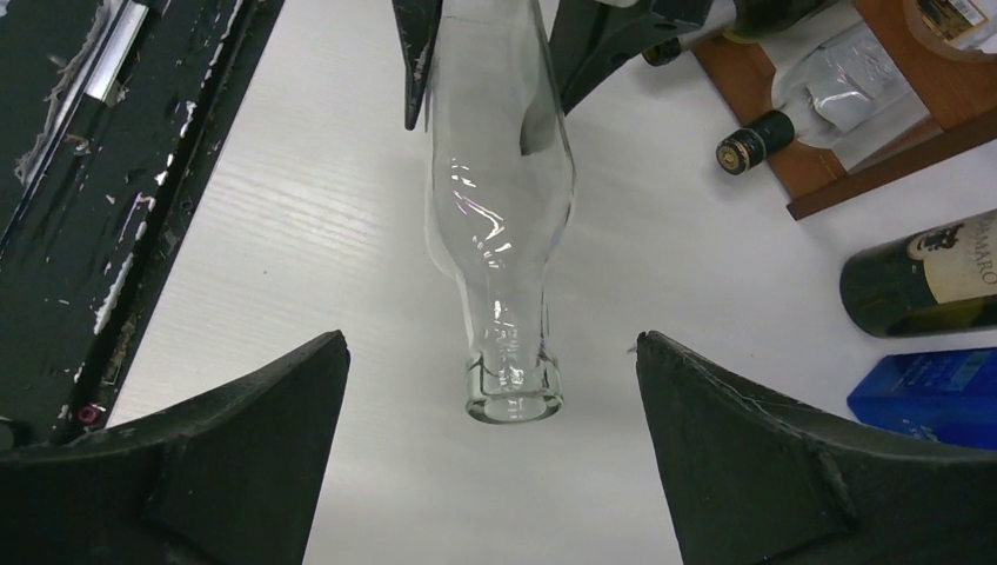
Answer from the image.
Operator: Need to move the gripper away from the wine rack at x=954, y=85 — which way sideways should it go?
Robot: Left.
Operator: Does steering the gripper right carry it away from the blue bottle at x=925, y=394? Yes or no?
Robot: No.
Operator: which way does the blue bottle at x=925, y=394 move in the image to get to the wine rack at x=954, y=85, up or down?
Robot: Up.
